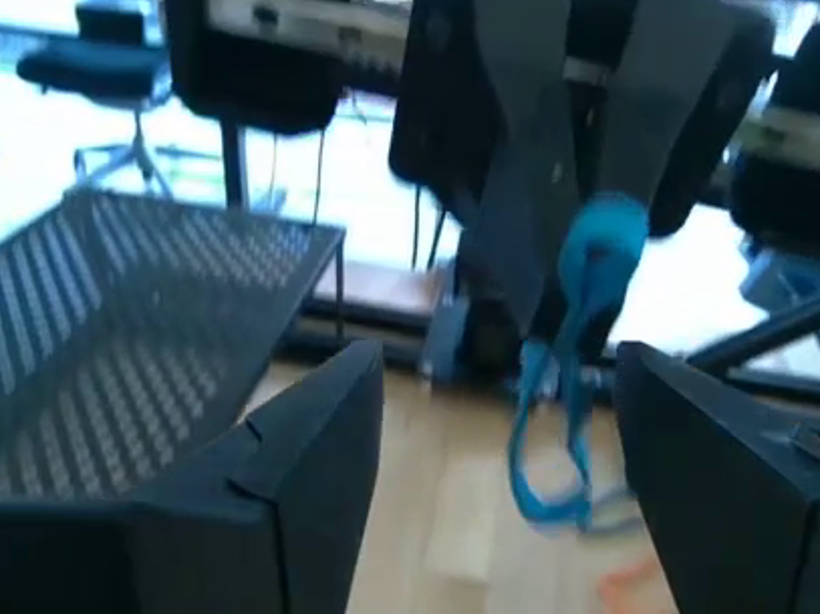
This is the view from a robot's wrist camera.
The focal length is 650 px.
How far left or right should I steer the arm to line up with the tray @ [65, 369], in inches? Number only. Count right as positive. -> -8.7
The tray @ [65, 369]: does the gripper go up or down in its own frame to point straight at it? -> down
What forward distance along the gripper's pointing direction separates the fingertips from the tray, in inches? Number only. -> 8.9
